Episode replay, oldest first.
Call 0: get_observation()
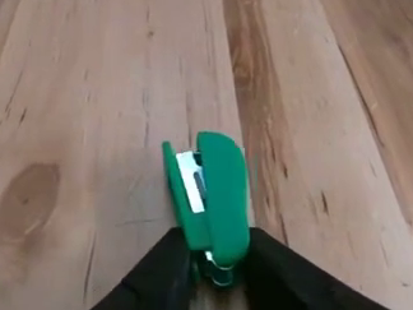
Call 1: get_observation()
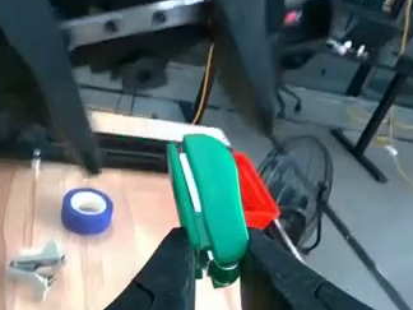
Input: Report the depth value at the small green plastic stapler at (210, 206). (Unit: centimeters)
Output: 10.1 cm
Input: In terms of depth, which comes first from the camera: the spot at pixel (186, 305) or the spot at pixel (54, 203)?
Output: the spot at pixel (186, 305)
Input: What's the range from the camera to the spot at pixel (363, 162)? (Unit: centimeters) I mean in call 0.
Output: 11.5 cm
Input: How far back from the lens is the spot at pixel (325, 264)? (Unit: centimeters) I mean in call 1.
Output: 204.3 cm
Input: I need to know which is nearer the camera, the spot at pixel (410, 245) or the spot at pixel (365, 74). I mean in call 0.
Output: the spot at pixel (410, 245)
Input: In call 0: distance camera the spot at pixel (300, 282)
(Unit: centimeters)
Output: 7.4 cm
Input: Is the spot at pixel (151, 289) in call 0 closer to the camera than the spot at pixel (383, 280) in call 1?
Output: yes
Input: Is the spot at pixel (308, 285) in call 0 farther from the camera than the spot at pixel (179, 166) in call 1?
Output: no
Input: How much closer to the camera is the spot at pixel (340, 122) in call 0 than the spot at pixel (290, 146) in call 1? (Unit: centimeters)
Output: 155.8 cm
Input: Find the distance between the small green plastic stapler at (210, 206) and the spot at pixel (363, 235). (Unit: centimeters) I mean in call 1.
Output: 251.0 cm
